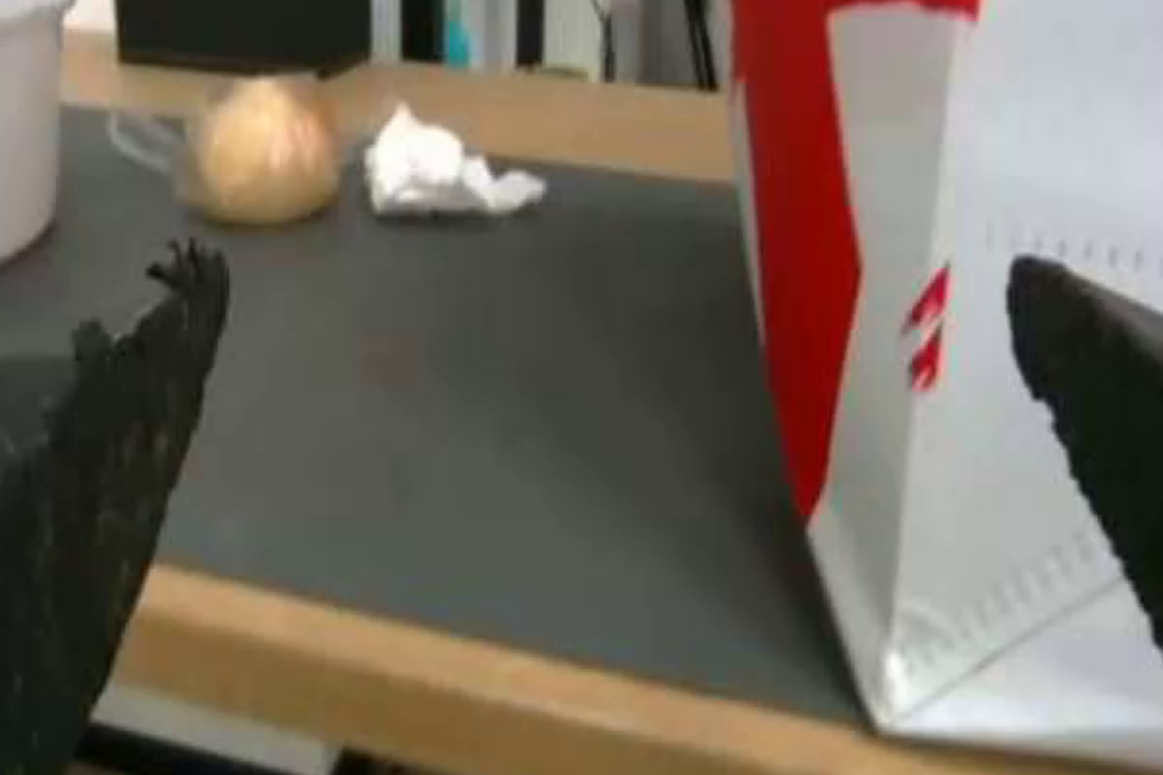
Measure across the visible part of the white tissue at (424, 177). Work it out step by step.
Physical size ≈ 7.9 cm
Opposite edges: (369, 147), (492, 215)
Size in the image = √((492 - 369)² + (215 - 147)²) = 141 px
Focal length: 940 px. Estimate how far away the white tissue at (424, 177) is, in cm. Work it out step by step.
Distance from the camera = focal length · physical size / size in the image = 940 · 7.9 / 141 = 52.7 cm
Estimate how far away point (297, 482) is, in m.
0.315
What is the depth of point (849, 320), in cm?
23.3
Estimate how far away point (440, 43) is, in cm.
109.2
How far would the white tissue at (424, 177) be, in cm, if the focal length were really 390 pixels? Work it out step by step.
Distance from the camera = focal length · physical size / size in the image = 390 · 7.9 / 141 = 21.9 cm
